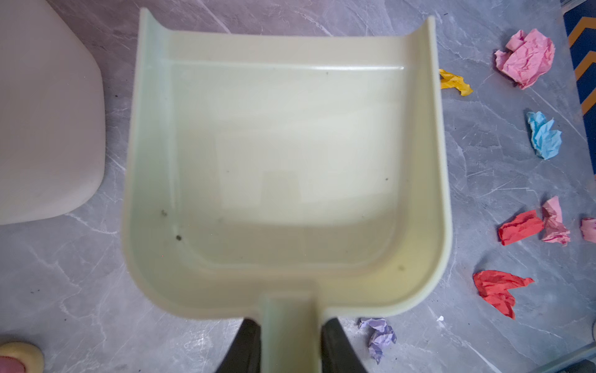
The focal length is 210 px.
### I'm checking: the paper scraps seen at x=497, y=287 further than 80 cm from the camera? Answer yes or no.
No.

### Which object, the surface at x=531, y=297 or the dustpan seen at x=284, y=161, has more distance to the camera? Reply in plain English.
As for the surface at x=531, y=297 and the dustpan seen at x=284, y=161, the farther away is the surface at x=531, y=297.

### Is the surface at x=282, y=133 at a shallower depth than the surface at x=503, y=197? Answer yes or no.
Yes.

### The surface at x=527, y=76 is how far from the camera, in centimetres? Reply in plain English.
The distance from the camera to the surface at x=527, y=76 is 39.8 cm.

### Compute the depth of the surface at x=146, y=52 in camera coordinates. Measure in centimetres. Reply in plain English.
The picture puts the surface at x=146, y=52 at a depth of 8.7 cm.

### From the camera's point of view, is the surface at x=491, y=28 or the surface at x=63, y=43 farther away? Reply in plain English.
Seen from the camera, of the surface at x=63, y=43 and the surface at x=491, y=28 the further one is the surface at x=491, y=28.

